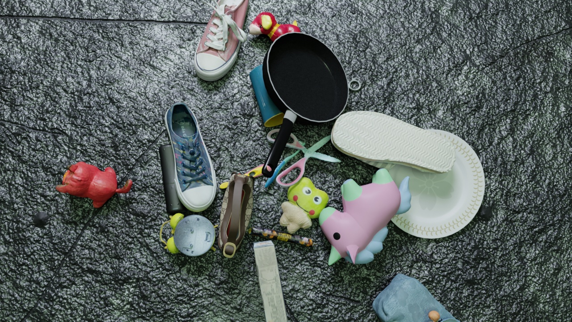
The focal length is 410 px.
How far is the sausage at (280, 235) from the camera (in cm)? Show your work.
Edges: (249, 229), (313, 243)
Real size parallel to the image plane ~ 14.0 cm
Size in the image = sqrt((313 - 249)**2 + (243 - 229)**2) = 66 px
Distance = focal length * real size / size in the image = 410 * 14.0 / 66 = 87.0 cm
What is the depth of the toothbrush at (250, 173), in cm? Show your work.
Edges: (219, 188), (262, 167)
Real size parallel to the image plane ~ 10.4 cm
Size in the image = sqrt((262 - 219)**2 + (188 - 167)**2) = 48 px
Distance = focal length * real size / size in the image = 410 * 10.4 / 48 = 88.8 cm
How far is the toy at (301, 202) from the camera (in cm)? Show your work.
Edges: (322, 190), (288, 232)
Real size parallel to the image plane ~ 11.6 cm
Size in the image = sqrt((322 - 288)**2 + (232 - 190)**2) = 54 px
Distance = focal length * real size / size in the image = 410 * 11.6 / 54 = 88.1 cm
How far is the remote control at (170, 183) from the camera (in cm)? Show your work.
Edges: (162, 145), (176, 213)
Real size parallel to the image plane ~ 14.7 cm
Size in the image = sqrt((176 - 162)**2 + (213 - 145)**2) = 69 px
Distance = focal length * real size / size in the image = 410 * 14.7 / 69 = 87.3 cm
